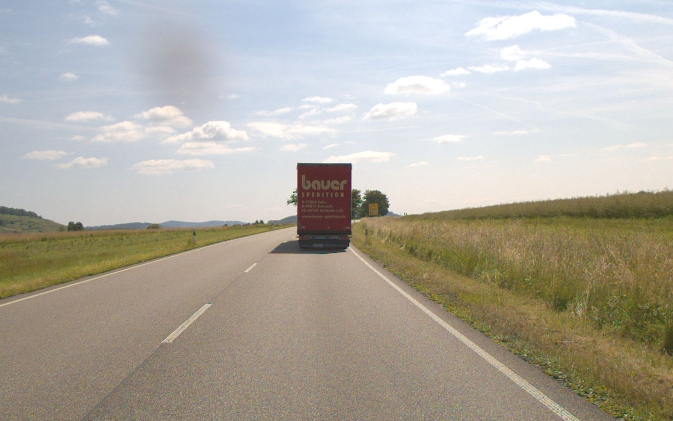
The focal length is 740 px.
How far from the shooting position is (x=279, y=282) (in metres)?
17.8

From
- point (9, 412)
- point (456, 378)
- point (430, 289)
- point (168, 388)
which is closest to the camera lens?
point (9, 412)

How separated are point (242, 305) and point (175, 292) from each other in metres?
3.00

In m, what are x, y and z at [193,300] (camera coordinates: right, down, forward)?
(-2.73, 1.63, 13.94)

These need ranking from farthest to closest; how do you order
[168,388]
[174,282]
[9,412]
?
[174,282]
[168,388]
[9,412]

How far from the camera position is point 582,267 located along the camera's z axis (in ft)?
49.4

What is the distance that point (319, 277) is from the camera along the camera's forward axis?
19.5 meters

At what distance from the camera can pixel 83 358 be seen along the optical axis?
816 centimetres

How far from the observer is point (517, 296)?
14701 mm

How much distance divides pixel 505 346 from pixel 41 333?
6.23 metres

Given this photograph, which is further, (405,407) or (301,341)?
(301,341)

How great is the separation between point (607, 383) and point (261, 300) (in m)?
8.15

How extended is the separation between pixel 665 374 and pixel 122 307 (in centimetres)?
897

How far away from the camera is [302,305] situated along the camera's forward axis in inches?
517

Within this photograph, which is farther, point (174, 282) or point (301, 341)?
point (174, 282)

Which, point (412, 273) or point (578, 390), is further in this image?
point (412, 273)

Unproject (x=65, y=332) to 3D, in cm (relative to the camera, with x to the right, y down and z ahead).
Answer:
(-376, 162, 1009)

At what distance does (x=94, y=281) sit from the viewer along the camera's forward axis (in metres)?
18.9

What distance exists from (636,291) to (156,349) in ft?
22.1

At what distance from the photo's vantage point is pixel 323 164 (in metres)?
33.7

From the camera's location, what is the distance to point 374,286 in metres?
17.1

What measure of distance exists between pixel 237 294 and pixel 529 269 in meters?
6.53

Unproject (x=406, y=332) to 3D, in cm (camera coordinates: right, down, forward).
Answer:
(96, 160, 1014)
